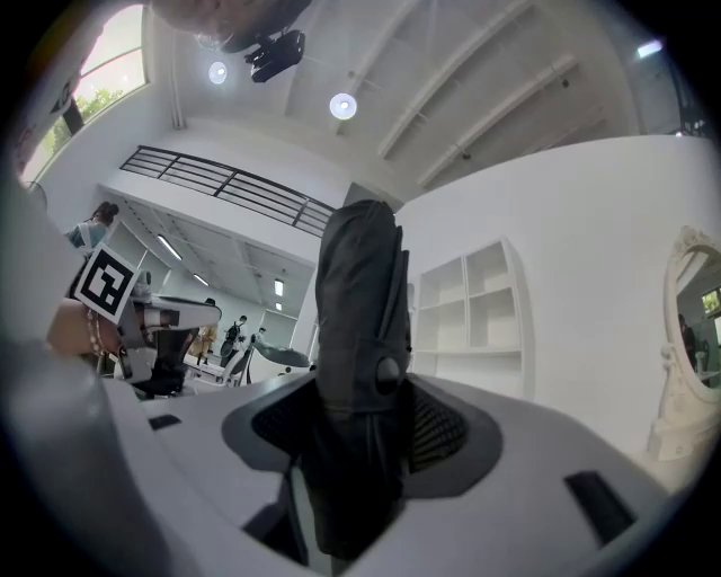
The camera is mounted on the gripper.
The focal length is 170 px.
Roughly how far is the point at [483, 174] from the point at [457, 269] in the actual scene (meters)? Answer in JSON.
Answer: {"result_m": 1.18}
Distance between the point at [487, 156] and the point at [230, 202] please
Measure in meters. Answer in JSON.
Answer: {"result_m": 6.14}
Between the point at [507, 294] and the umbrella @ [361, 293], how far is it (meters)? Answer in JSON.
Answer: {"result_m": 1.06}
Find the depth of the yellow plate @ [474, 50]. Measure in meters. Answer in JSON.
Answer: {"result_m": null}
